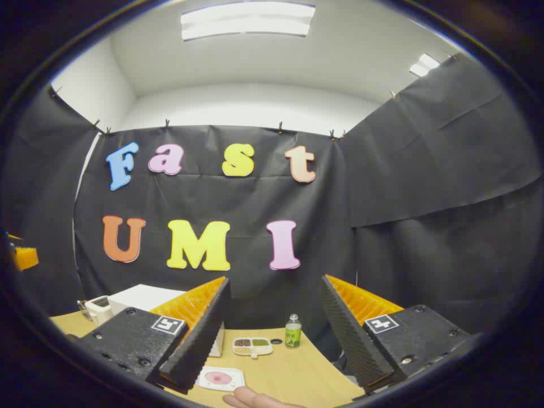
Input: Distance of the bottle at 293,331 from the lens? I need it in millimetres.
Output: 512 millimetres.
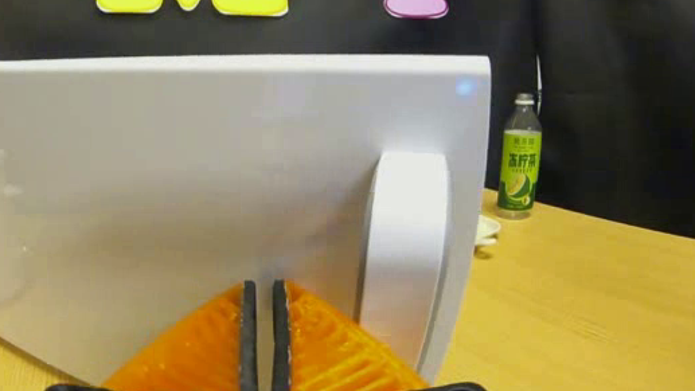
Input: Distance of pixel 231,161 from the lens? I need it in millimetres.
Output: 144 millimetres.
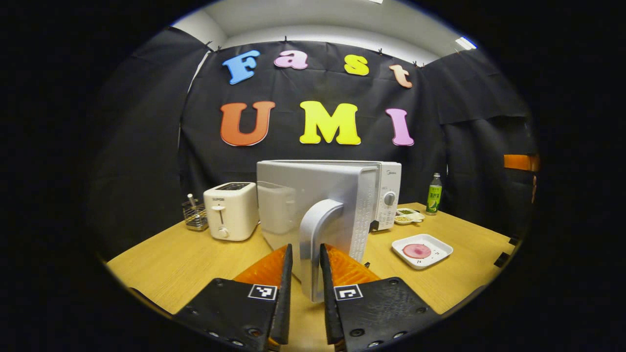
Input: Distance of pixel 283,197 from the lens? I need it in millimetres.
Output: 225 millimetres.
